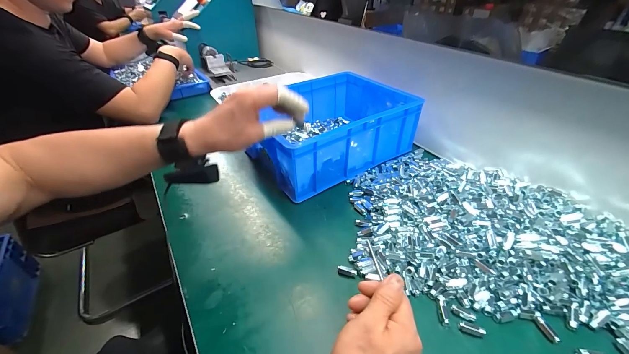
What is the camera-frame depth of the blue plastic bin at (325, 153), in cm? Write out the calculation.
Opposite edges: (269, 170), (422, 98)
True size across the view ≈ 38.8 cm
Apparent size = √((422 − 269)² + (170 − 98)²) = 169 px
Focal length ≈ 270 px
Depth = focal length × true size / apparent size = 270 × 38.8 / 169 = 62.0 cm
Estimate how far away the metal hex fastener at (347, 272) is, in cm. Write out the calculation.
Opposite edges: (337, 269), (357, 274)
True size across the view ≈ 3.0 cm
Apparent size = √((357 − 337)² + (274 − 269)²) = 21 px
Depth = focal length × true size / apparent size = 270 × 3.0 / 21 = 38.6 cm
